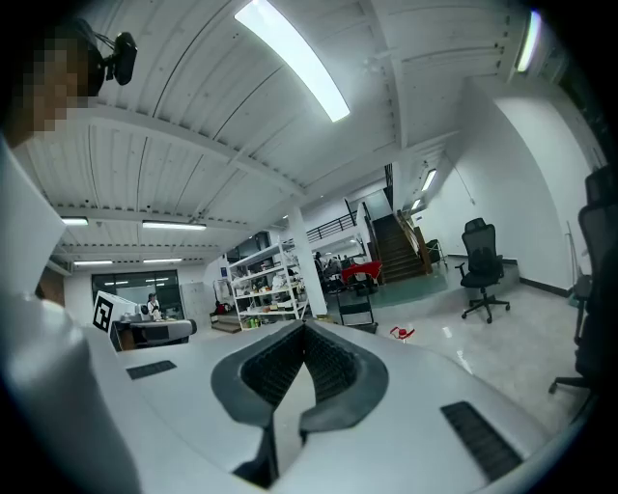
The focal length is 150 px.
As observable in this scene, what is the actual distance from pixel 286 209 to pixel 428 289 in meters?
3.275

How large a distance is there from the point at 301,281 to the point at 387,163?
9.253 ft

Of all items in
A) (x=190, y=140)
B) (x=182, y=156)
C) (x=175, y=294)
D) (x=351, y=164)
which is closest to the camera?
(x=190, y=140)

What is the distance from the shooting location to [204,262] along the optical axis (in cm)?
563.5

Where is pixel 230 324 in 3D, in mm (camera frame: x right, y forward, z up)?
(-2520, 4340, -2525)

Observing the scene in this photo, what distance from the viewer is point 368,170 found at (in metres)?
2.284

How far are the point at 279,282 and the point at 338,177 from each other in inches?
90.61

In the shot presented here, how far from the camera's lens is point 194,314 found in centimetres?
472.5

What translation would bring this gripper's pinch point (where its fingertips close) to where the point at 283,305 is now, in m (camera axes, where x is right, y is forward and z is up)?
(-0.387, 2.488, -0.968)

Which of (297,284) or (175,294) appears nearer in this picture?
(297,284)

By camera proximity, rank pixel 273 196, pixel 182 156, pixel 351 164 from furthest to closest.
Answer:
1. pixel 273 196
2. pixel 351 164
3. pixel 182 156

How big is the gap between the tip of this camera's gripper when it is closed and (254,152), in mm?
2207

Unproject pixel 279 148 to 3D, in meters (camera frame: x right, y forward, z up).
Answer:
(-0.343, 1.742, 1.396)

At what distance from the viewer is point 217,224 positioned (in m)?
3.178

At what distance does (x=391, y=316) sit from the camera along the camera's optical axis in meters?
2.131

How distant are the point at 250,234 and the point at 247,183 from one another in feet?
6.658

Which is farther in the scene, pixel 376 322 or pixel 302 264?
pixel 302 264

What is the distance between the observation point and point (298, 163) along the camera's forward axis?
216.0 cm

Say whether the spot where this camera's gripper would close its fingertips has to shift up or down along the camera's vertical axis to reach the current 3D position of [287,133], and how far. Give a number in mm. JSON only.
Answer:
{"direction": "up", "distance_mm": 1512}

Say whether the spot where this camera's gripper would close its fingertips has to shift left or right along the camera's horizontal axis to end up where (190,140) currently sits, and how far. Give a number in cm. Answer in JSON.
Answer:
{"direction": "left", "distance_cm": 117.2}

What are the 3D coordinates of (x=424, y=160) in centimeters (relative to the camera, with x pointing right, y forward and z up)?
(274.8, 248.8, 206.4)

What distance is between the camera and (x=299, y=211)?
3.192 metres

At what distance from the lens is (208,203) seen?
2.415 meters

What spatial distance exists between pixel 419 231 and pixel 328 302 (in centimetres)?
311.5

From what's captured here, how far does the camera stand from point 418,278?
10.179 ft

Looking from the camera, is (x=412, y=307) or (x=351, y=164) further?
(x=351, y=164)

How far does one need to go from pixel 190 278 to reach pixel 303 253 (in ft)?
17.045
